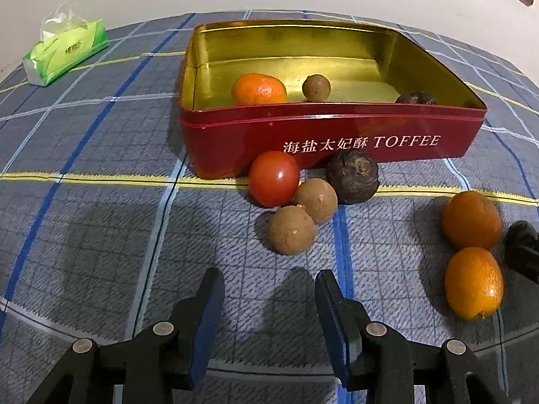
### Reading the image from its top edge downward, does the dark fruit at x=352, y=172 come after the small brown fruit at x=315, y=89?
Yes.

### Would a depth camera at this viewpoint give the dark fruit at x=352, y=172 a greater depth reading than the green tissue pack?
No.

### If the small brown fruit at x=315, y=89 is towed to the left on screen, is it being pulled toward the green tissue pack?
Yes.

### If a zoomed-in crop is centered on the green tissue pack and I want it on the small brown fruit at x=315, y=89 instead, which way do I slide the crop, left or right?
Right.

